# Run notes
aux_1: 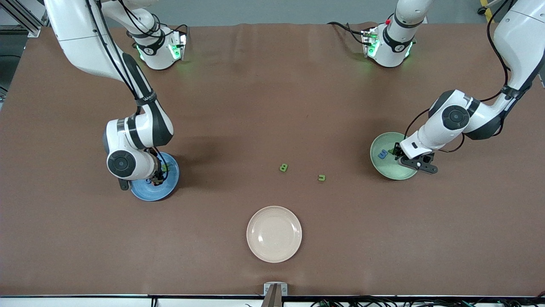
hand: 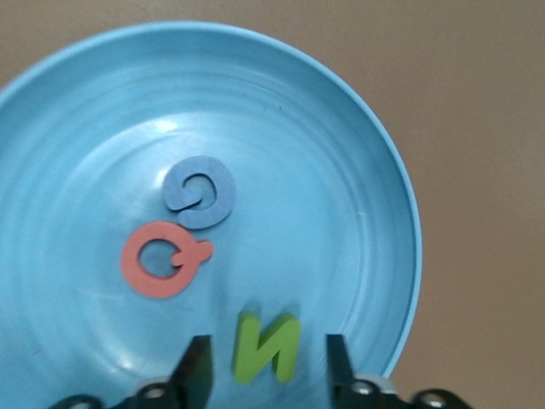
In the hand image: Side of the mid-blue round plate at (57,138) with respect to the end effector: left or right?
left

